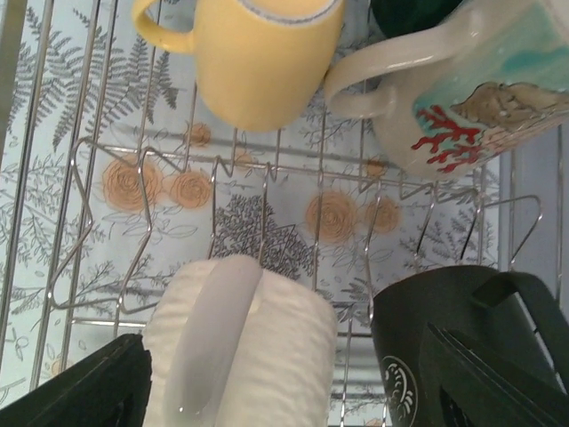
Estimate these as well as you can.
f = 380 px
**Question:** Direction check: does moving the black cup at pixel column 458, row 298 to the yellow cup at pixel column 261, row 42 mean going left or right in the image? Answer in JSON.
**Answer:** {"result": "left"}

**Question:** Moving the cream-white mug at pixel column 521, row 61 horizontally to reach the yellow cup at pixel column 261, row 42: right or left? Answer in JSON.
**Answer:** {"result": "left"}

**Question:** In the camera image, is the yellow cup at pixel column 261, row 42 up or down from the black cup at pixel column 458, row 298? Answer in JSON.
**Answer:** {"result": "up"}

